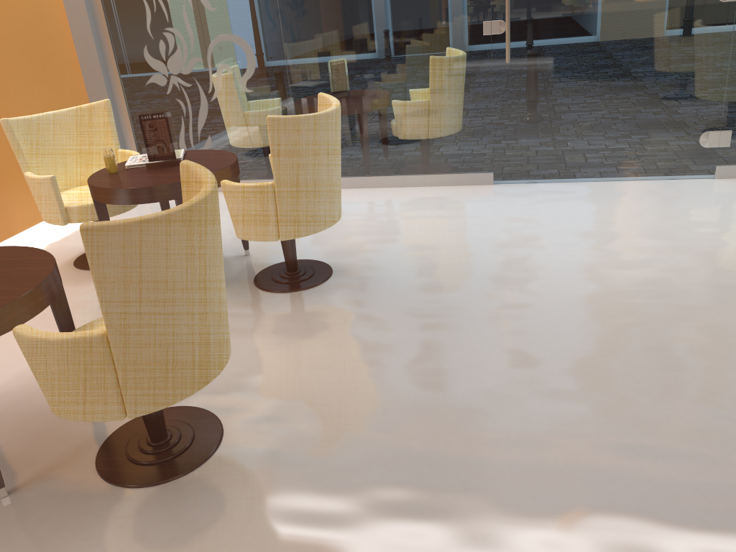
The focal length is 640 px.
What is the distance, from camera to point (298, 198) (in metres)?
3.32

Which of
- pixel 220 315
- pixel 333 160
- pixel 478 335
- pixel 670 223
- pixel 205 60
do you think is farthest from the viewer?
pixel 205 60

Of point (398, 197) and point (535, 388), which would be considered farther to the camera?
point (398, 197)

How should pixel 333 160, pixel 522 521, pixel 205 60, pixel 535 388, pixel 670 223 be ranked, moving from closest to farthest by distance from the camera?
pixel 522 521, pixel 535 388, pixel 333 160, pixel 670 223, pixel 205 60

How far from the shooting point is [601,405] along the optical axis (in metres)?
2.43

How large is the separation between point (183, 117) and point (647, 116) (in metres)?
3.79

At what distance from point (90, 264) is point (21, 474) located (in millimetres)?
1123

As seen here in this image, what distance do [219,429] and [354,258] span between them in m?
1.75

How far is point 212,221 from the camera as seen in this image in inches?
80.5

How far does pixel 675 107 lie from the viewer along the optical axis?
15.3ft

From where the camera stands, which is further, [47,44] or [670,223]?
[47,44]

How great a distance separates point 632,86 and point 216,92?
10.9 ft

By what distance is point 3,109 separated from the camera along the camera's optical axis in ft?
15.4

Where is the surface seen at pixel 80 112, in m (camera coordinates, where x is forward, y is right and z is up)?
(4.40, -1.99, 1.13)

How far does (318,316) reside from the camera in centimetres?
333

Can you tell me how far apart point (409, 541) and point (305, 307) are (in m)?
1.72

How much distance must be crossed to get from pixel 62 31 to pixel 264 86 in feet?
5.69

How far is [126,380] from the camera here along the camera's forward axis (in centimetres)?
195

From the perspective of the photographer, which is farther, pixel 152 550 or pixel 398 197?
pixel 398 197

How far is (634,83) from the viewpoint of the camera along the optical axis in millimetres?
4666

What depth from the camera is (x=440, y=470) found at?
7.17ft

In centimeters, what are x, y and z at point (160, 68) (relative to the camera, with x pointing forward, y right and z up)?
(543, -177, 177)

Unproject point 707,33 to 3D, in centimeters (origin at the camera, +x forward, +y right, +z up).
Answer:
(443, 236, 169)
